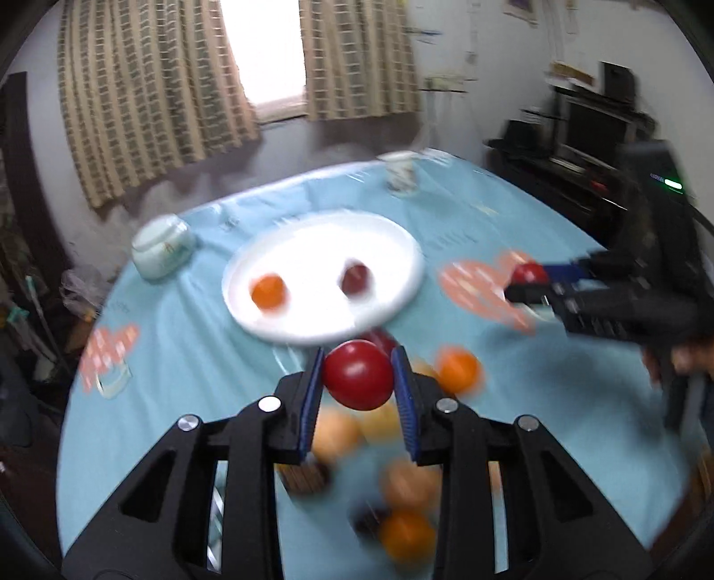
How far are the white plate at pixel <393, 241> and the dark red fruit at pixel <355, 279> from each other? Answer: approx. 0.110 m
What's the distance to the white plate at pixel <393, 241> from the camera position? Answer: approx. 0.379 m
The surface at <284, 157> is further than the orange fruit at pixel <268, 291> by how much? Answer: approx. 0.737 m
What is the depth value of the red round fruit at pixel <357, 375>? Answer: approx. 0.103 m
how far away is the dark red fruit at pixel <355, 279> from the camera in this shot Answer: approx. 0.299 m
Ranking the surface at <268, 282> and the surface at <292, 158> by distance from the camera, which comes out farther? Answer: the surface at <292, 158>
